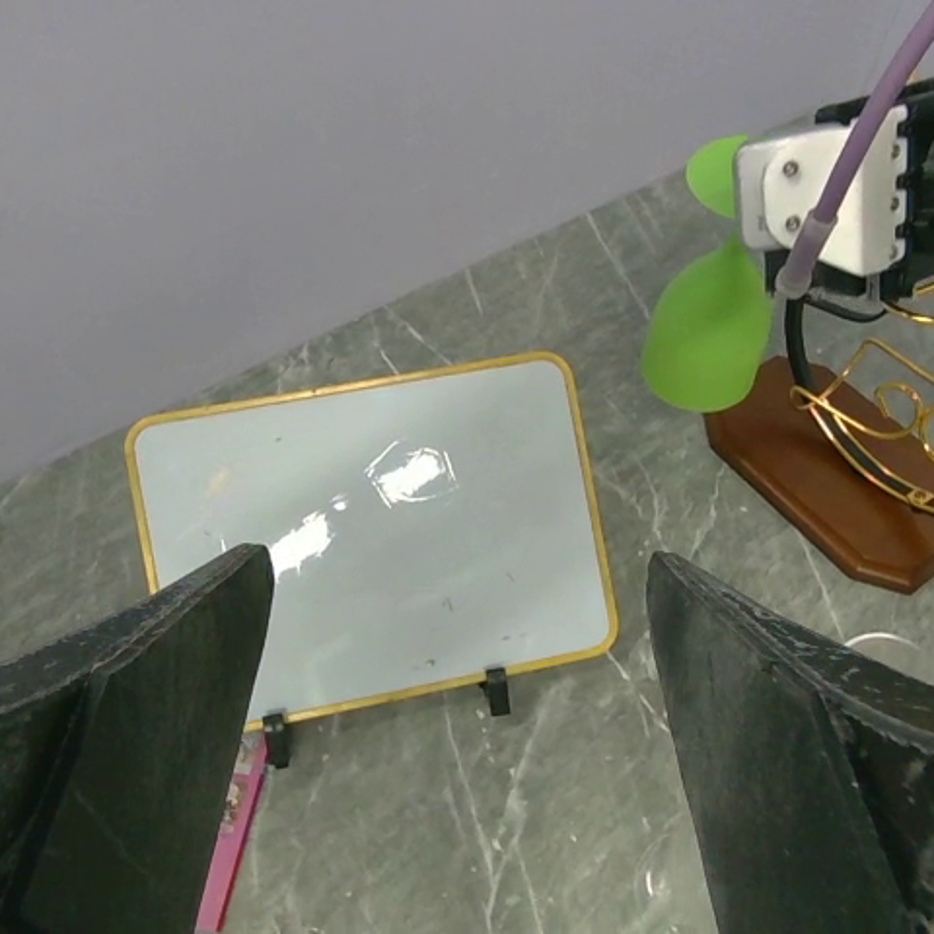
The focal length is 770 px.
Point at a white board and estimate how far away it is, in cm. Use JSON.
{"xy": [421, 504], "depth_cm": 50.9}
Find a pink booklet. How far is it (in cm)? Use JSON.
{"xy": [218, 905], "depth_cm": 46.1}
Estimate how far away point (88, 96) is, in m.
0.467
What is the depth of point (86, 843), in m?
0.079
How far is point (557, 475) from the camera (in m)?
0.521
